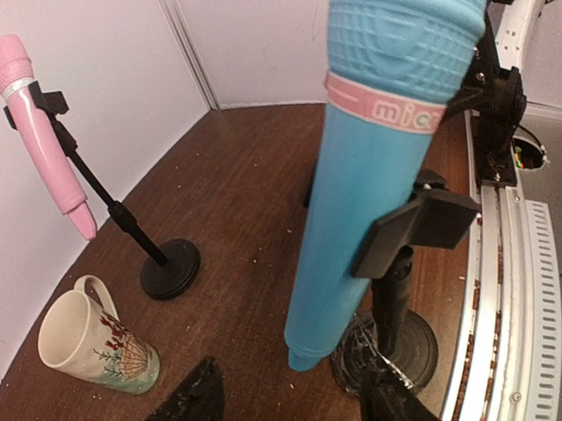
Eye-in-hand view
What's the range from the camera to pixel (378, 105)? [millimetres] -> 67 mm
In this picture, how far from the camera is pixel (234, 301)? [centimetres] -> 37.2 cm
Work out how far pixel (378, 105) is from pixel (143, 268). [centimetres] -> 45.9 cm
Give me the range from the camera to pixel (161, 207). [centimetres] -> 56.6 cm
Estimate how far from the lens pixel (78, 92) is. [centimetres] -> 51.2 cm
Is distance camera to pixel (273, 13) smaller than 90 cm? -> yes
